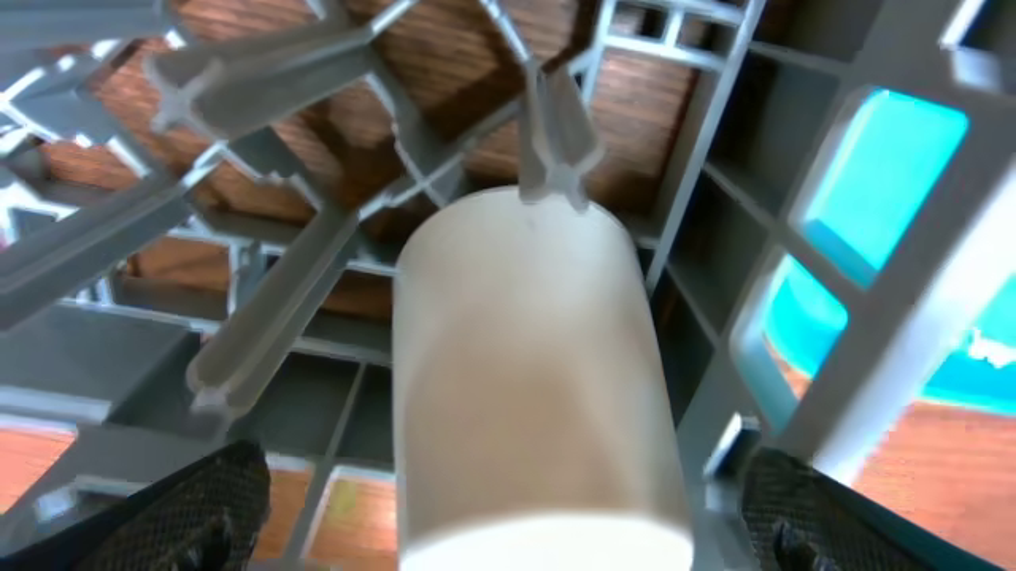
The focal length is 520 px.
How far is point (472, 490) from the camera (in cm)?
8.9
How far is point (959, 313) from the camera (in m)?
0.072
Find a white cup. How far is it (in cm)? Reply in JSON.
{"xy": [532, 365], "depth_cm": 10.1}
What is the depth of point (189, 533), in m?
0.073
